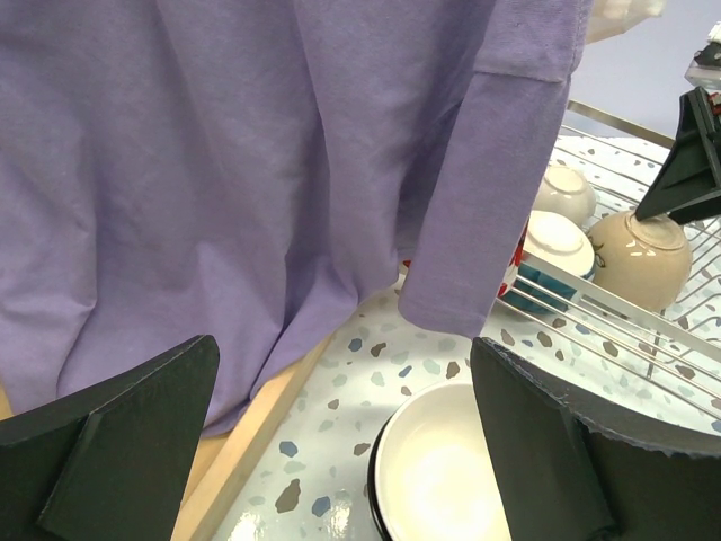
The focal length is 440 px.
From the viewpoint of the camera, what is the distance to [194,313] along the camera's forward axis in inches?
13.09

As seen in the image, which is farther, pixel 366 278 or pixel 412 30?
pixel 366 278

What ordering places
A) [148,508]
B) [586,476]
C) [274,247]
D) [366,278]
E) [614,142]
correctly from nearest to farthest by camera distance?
[586,476] → [148,508] → [274,247] → [366,278] → [614,142]

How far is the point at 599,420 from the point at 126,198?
11.68 inches

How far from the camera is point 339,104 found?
223mm

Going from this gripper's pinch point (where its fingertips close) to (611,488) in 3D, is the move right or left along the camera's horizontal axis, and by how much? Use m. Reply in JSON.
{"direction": "right", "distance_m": 0.045}

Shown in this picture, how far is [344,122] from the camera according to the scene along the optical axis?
0.751 ft

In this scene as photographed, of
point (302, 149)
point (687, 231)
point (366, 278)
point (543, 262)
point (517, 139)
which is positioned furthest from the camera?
point (687, 231)

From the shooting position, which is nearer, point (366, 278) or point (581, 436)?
point (581, 436)

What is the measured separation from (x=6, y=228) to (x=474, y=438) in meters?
0.35

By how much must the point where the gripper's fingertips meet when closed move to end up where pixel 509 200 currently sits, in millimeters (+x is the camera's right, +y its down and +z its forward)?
(83, -63, 82)

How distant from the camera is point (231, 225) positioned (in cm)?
30.6

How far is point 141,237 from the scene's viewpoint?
0.30 meters

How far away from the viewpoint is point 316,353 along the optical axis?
387 mm

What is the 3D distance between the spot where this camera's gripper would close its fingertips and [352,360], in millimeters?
273

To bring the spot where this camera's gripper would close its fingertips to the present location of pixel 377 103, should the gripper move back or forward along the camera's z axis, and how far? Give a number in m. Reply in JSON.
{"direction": "forward", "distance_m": 0.077}

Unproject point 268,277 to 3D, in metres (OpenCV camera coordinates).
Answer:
(-0.074, 0.003, 0.327)

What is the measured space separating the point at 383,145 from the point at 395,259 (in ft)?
0.28

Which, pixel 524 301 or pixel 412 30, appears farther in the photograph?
pixel 524 301

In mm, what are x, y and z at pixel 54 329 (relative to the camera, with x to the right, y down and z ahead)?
(-207, 37, 287)

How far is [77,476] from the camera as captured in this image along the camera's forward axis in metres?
0.07

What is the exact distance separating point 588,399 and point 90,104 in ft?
0.95

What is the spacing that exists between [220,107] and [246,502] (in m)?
0.28

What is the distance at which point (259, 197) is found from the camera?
0.900 ft

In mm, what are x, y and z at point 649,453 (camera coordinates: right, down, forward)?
(37, 24, 57)

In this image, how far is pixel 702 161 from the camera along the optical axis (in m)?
0.41

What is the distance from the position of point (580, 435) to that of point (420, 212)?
0.783ft
